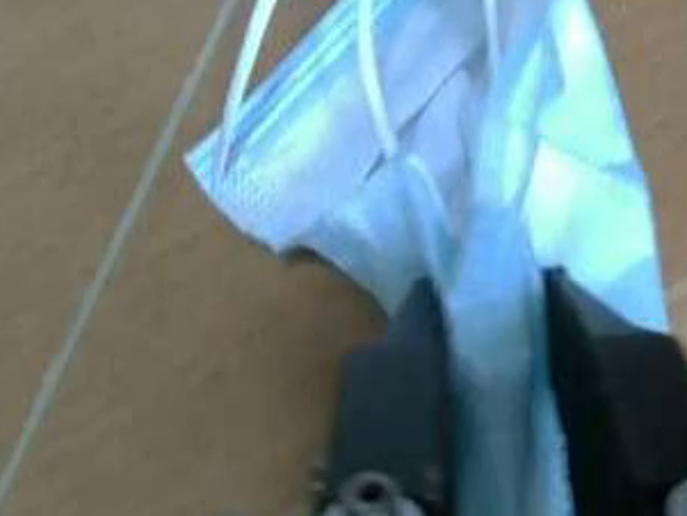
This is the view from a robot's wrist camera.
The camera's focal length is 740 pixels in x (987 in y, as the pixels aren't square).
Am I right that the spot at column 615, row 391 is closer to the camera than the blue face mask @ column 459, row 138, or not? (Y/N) Y.
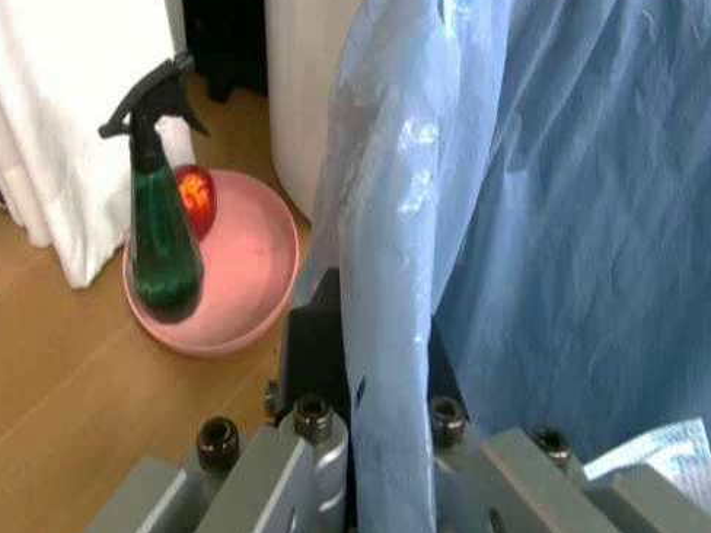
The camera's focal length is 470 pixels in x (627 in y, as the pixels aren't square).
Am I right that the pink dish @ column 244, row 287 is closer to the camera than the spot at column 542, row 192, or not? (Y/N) N.
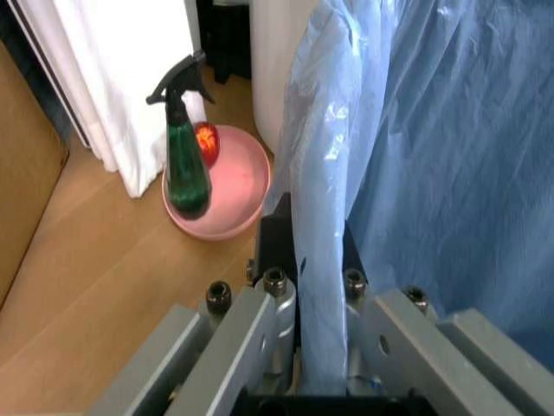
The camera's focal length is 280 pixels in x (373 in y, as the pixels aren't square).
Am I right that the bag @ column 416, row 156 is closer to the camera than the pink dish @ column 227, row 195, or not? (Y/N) Y.
